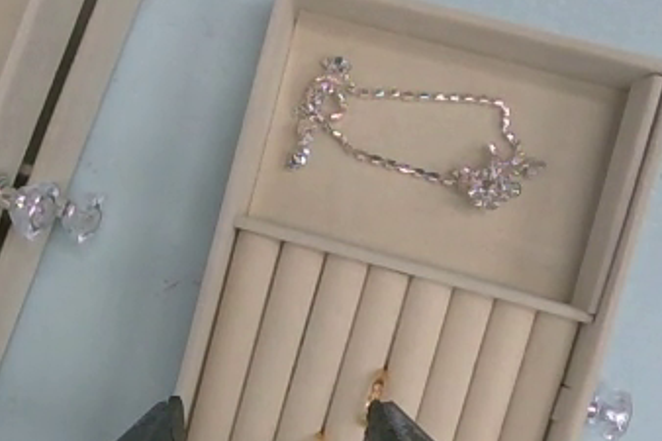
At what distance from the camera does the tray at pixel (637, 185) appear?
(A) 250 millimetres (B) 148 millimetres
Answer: (A)
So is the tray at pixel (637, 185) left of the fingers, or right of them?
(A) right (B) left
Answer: (A)
